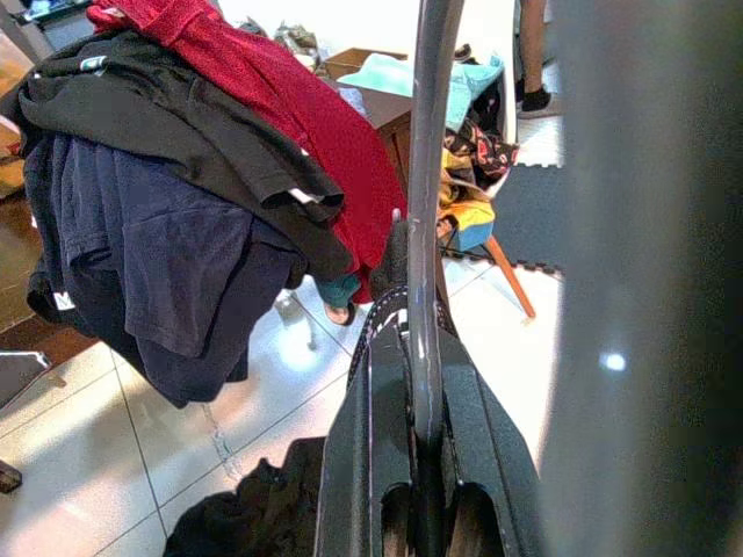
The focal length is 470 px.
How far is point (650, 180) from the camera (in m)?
0.120
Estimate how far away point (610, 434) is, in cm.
7.8
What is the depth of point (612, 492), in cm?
7.1
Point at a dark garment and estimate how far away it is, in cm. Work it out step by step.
Pixel: (114, 89)
Edges: (31, 73), (340, 203)
Span in pixels = √((340 - 31)² + (203 - 73)²) = 335 px
Real span ≈ 32.8 cm
Distance = focal length · real span / span in pixels = 470 · 32.8 / 335 = 46.0 cm
